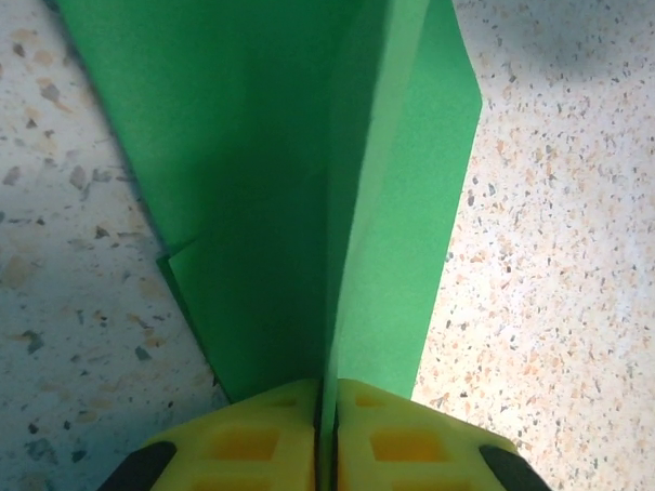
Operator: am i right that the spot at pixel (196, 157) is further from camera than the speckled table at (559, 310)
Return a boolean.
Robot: false
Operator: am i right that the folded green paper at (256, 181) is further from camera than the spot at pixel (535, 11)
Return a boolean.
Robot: false
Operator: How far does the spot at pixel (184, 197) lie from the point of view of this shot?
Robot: The depth is 7.7 centimeters.
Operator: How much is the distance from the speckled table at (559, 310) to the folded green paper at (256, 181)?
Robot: Approximately 12.0 centimeters.
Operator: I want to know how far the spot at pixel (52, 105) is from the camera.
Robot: Maybe 6.8 centimeters.
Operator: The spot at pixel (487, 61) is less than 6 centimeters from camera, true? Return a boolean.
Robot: false
